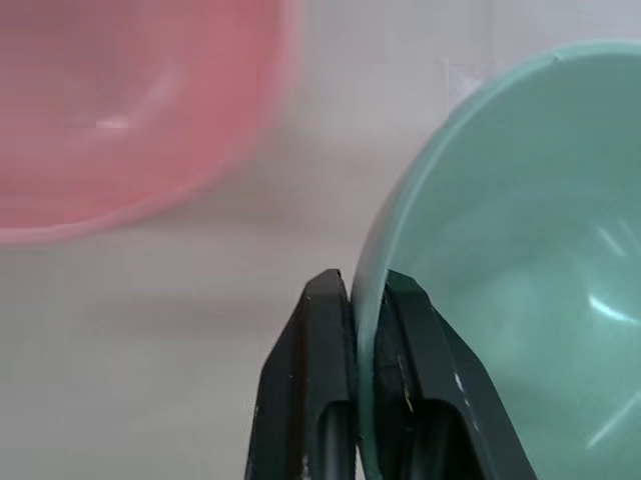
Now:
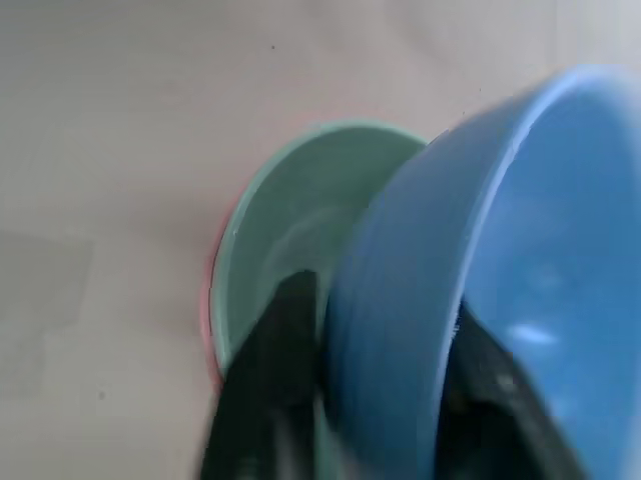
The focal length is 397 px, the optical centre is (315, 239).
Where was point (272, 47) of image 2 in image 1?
out of view
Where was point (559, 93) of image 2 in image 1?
moved
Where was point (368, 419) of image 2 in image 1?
moved
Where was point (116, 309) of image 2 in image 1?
out of view
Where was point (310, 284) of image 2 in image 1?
on the gripper
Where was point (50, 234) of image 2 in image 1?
out of view
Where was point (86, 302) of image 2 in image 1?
out of view
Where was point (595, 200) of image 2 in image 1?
out of view
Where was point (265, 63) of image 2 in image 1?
out of view
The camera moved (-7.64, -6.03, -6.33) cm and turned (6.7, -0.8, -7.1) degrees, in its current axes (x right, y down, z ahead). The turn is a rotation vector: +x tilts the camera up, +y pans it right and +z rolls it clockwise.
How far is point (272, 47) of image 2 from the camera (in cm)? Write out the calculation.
Match in image 1: out of view, so can't triangulate
Depth ≈ 20.5 cm
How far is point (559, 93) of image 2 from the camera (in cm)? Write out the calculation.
Match in image 1: it moved, so can't triangulate
Depth ≈ 7.2 cm
